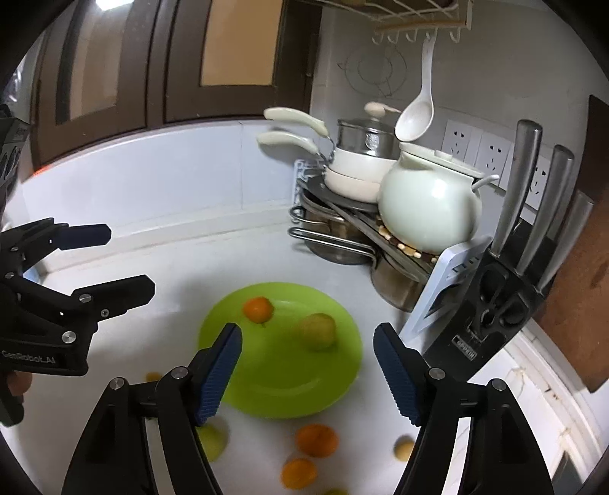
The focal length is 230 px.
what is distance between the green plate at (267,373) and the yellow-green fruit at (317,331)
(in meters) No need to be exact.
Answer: 0.08 m
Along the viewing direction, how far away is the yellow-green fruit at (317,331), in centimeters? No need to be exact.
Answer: 28 cm
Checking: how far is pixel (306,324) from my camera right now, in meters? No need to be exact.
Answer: 0.29 m
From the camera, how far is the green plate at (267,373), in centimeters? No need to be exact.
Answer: 26 cm
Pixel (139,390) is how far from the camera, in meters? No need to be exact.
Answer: 0.06 m
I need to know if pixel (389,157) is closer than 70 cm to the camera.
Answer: Yes
